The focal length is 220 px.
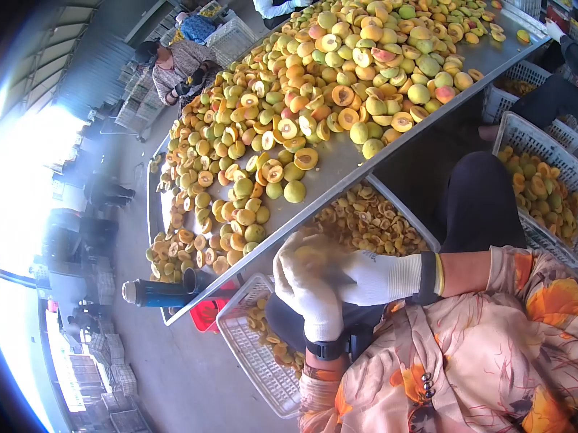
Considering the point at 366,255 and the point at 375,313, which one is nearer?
the point at 366,255

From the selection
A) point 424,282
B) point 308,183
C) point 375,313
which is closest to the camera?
point 424,282

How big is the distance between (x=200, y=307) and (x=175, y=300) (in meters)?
0.372

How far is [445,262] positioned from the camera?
0.760 feet

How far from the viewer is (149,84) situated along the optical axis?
229.9 centimetres

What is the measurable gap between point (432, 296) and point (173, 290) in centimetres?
78.0

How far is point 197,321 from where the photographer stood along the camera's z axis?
0.977m

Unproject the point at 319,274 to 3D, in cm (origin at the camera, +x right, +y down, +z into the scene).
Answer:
(4.1, 8.1, 30.1)

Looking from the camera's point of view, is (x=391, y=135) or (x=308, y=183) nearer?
(x=391, y=135)

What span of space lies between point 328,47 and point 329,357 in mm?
762

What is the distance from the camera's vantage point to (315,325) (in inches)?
11.47

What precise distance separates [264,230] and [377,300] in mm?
440

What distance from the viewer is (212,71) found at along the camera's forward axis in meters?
1.263

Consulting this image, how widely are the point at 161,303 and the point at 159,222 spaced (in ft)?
1.836

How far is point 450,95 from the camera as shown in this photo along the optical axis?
0.390 m

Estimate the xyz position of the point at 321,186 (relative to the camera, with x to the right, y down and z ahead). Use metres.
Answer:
(0.088, -0.082, 0.592)

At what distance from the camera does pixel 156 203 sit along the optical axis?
1136 mm

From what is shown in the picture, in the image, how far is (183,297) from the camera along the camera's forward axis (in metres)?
0.730

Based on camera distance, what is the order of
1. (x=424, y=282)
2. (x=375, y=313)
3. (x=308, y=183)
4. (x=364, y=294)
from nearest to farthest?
(x=424, y=282) < (x=364, y=294) < (x=375, y=313) < (x=308, y=183)

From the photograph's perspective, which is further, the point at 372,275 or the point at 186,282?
the point at 186,282

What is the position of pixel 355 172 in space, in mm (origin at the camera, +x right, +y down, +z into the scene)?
(149, -102, 483)

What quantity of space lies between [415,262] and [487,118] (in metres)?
0.904

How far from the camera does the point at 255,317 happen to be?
0.916 m
